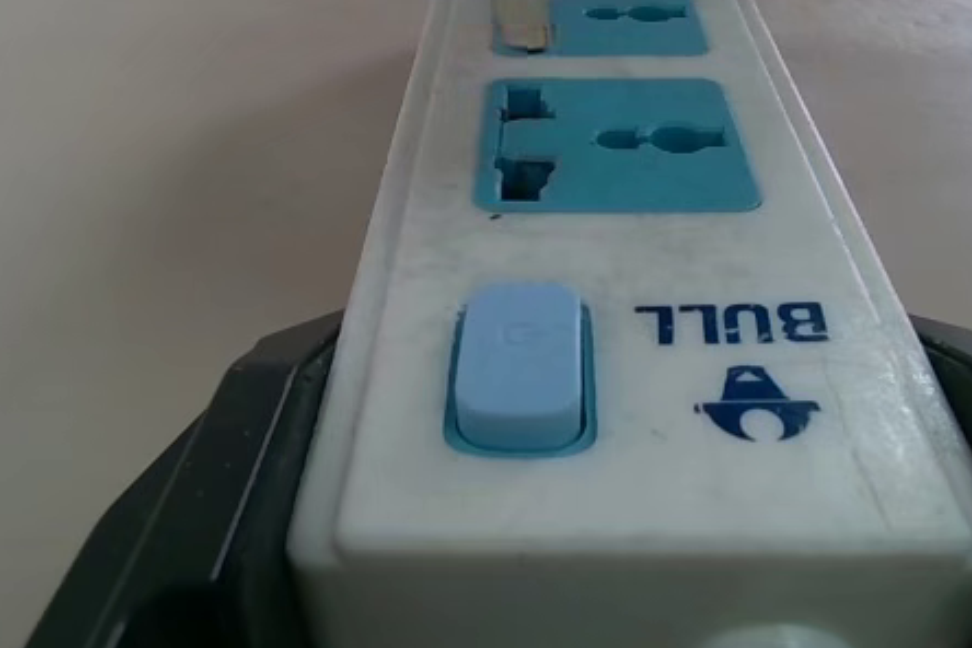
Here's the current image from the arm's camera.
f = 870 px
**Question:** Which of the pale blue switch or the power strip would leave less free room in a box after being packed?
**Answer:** The power strip

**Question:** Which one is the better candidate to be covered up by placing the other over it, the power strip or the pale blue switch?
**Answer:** The pale blue switch

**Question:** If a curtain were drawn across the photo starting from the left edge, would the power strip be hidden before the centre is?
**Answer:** No

